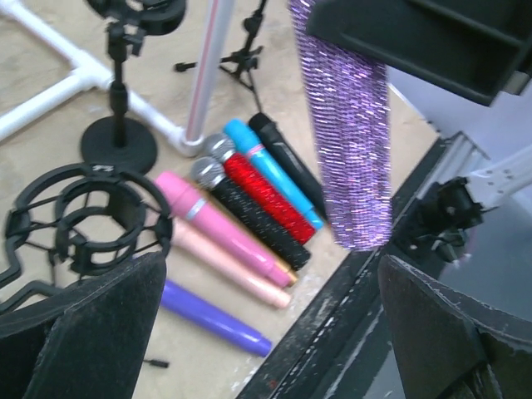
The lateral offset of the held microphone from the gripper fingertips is 3.4 centimetres to the right.
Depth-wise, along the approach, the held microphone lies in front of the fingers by 5.9 centimetres.
